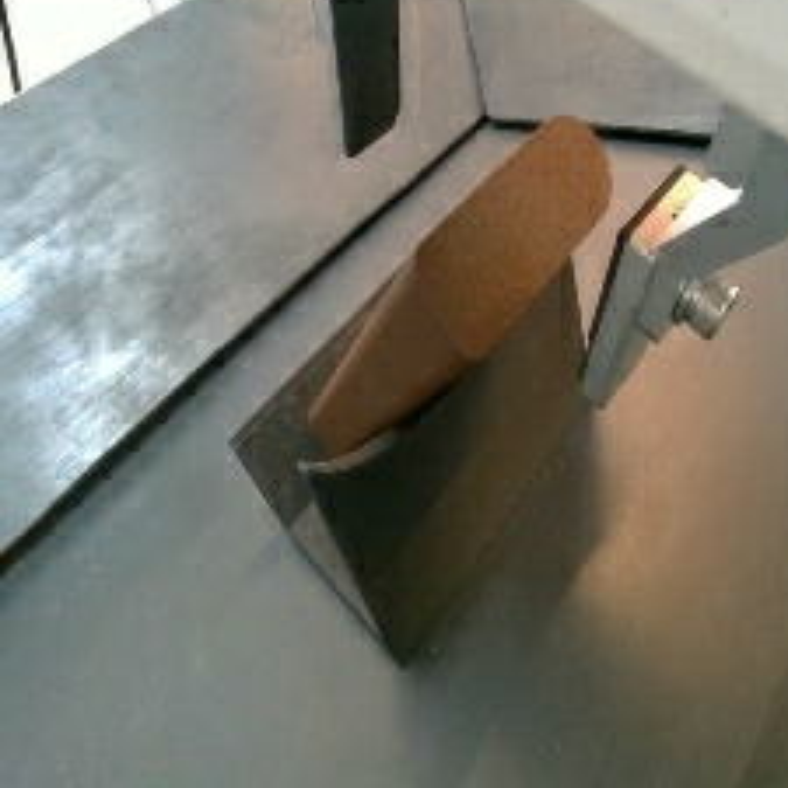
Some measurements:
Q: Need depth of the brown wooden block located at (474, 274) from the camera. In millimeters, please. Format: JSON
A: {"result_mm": 123}
